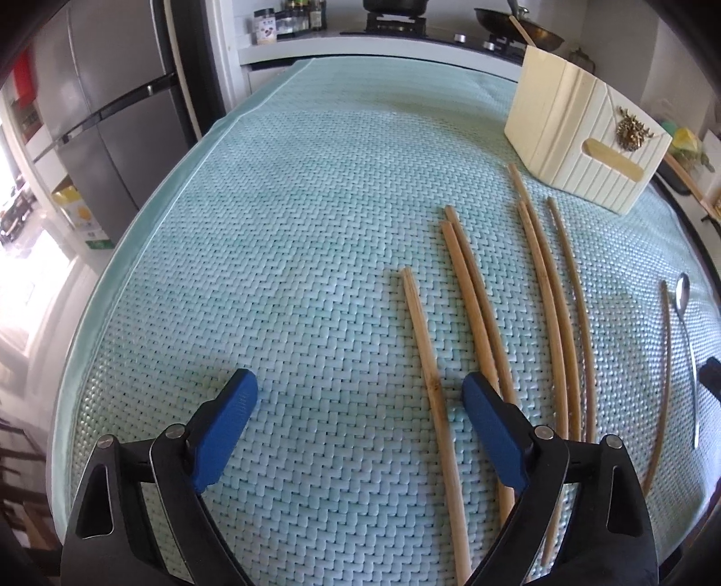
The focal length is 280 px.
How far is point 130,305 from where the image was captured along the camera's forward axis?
0.134 m

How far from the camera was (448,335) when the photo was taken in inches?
5.10

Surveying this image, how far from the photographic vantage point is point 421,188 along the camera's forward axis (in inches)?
7.43

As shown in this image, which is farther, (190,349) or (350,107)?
(350,107)

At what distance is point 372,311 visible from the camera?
136 mm

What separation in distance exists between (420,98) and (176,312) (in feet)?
1.264

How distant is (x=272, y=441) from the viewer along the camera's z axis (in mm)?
103

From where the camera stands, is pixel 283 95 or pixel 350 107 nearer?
pixel 350 107

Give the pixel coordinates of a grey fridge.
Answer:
[104, 131]

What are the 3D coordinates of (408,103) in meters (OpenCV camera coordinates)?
(0.065, -0.253, 0.292)

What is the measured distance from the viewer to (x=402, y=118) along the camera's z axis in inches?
10.17

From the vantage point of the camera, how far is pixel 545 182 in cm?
20.6

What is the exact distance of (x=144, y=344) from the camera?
12.2cm

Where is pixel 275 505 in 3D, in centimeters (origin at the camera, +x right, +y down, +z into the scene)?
(-3.4, 8.5, 8.7)

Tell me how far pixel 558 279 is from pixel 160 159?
1.042m

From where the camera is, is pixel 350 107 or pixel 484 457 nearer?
pixel 484 457

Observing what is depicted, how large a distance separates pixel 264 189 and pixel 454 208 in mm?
138

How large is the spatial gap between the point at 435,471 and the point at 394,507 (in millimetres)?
23
